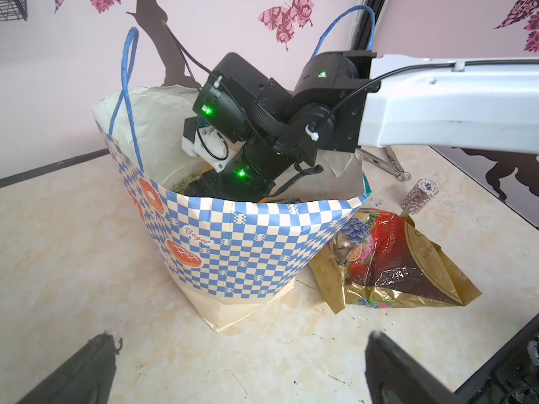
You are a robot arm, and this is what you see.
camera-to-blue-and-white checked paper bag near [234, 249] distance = 0.275 meters.
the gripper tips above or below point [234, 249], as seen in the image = Below.
